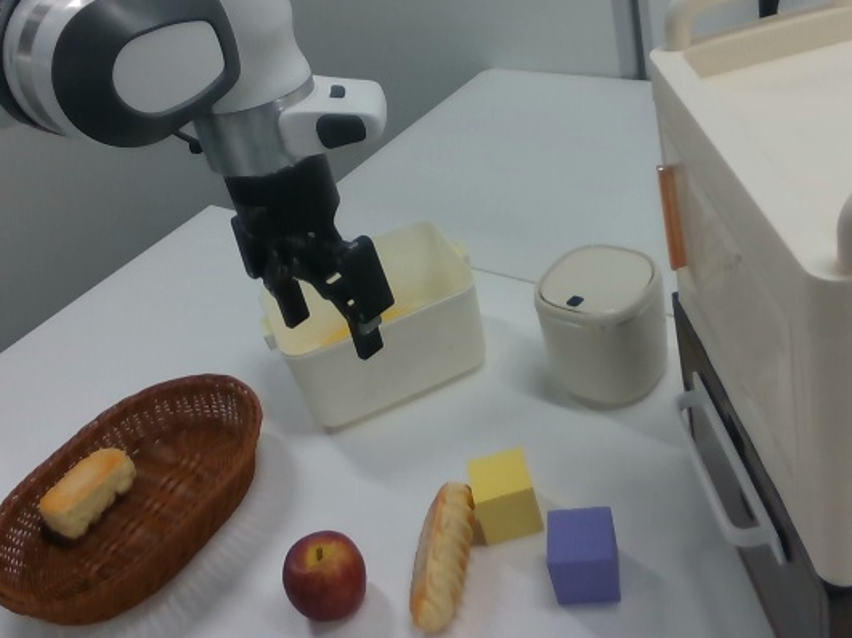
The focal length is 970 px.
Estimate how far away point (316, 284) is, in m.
0.72
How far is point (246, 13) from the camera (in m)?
0.61
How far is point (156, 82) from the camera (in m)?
0.56
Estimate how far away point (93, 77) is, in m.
0.54
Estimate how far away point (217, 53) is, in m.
0.59
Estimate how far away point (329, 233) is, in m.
0.70
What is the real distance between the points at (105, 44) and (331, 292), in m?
0.25
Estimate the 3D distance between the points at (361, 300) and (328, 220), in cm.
6.3
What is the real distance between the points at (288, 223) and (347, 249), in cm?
4.5
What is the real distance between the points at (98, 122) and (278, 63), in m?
0.13
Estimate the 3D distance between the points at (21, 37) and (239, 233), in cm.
24.4
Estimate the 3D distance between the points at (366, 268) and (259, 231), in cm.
8.0
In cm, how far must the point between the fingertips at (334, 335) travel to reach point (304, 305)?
4.6
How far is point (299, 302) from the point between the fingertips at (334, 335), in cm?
4.7
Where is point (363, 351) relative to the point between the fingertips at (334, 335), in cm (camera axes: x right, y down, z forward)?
2.7, 0.9, -4.2
